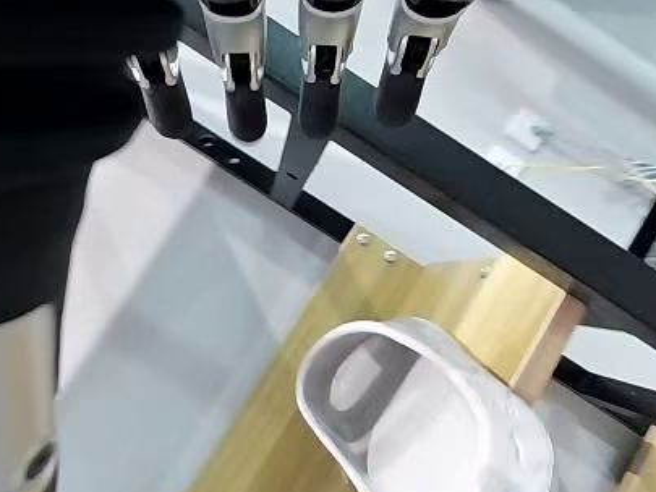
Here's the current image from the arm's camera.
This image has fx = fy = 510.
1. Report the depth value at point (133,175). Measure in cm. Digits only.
67.7
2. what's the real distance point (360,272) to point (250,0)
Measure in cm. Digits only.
51.0
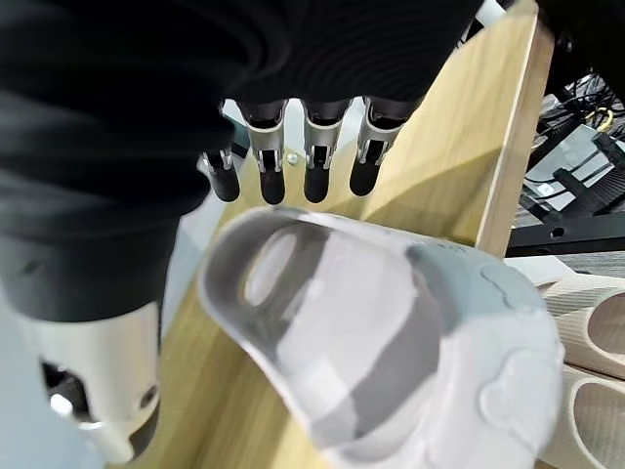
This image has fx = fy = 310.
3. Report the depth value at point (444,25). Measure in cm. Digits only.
6.3
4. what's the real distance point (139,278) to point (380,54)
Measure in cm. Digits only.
6.9
